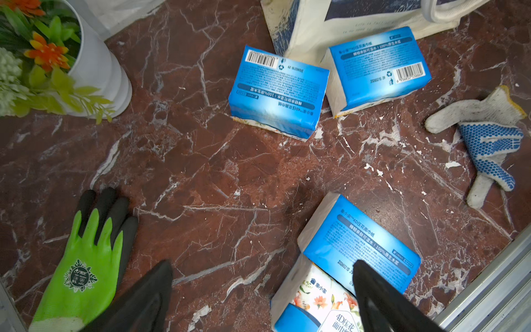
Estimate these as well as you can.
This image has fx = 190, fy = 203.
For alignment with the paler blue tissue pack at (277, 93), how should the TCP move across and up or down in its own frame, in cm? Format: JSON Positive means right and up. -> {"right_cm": 1.9, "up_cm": 5.3}
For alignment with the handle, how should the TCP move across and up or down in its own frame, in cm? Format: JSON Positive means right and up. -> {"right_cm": 20.9, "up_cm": 13.8}
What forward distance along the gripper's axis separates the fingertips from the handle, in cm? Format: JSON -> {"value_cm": 21.6}
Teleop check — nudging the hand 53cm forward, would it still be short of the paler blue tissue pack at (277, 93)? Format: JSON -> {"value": false}
